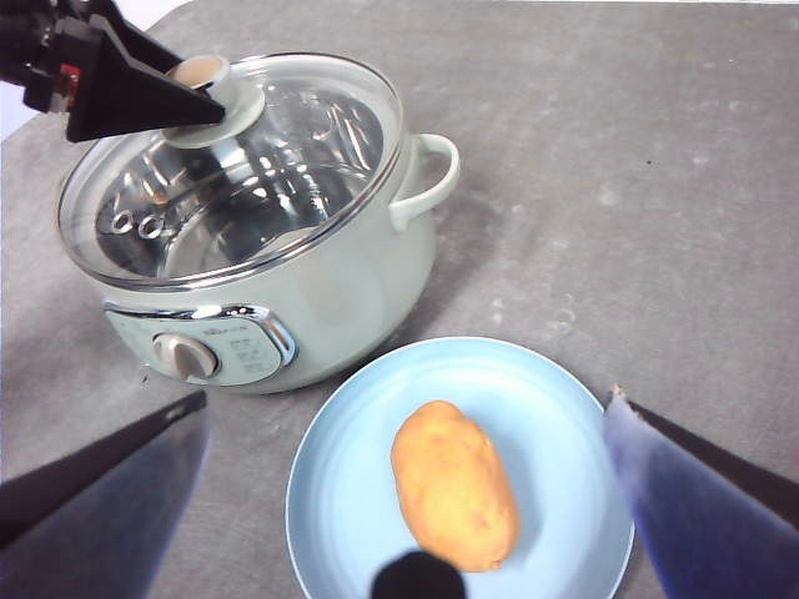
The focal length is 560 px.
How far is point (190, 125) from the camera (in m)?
0.34
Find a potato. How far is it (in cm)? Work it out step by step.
Location: (458, 508)
Edges: (400, 506), (503, 472)
Size in the image = √((503 - 400)² + (506 - 472)²) = 108 px
True size ≈ 5.9 cm
Depth = focal length · true size / size in the image = 560 · 5.9 / 108 = 30.6 cm
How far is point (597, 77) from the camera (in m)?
0.58
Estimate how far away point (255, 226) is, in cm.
48.5
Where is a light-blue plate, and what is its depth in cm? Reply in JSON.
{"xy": [539, 417], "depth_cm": 36.3}
